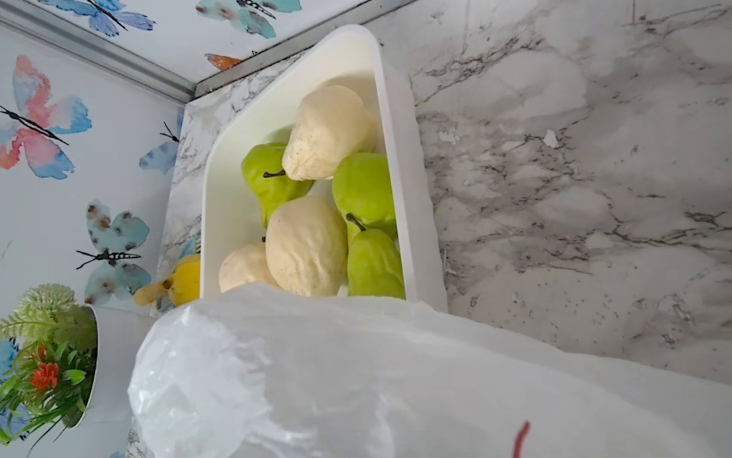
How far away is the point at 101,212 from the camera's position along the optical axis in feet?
2.238

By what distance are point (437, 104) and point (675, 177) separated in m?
0.184

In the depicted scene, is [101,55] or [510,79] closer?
[510,79]

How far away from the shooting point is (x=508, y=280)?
30.2 centimetres

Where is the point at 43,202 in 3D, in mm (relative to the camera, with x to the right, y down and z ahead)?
(-450, -33, 630)

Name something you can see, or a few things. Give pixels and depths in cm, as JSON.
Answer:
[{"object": "potted flowers", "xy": [42, 364], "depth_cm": 45.2}, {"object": "white tray", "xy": [404, 130], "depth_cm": 33.1}, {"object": "marble table", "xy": [628, 165], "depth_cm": 26.7}]

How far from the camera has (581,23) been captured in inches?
12.06

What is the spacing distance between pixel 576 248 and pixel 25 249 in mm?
687

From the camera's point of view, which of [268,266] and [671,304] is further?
[268,266]

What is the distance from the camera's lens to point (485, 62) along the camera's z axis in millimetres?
353

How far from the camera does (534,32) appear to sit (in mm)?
329

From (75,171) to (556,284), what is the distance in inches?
26.41

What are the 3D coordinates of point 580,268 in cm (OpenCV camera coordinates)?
(13.3, 2.3, 27.4)

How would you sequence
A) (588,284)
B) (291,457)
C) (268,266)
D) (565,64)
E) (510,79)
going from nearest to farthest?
(291,457), (588,284), (565,64), (510,79), (268,266)

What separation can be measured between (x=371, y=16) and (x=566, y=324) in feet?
1.137

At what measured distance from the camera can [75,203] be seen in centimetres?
65.8

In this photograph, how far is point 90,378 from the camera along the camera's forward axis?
460 millimetres

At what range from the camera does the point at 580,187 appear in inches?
11.18
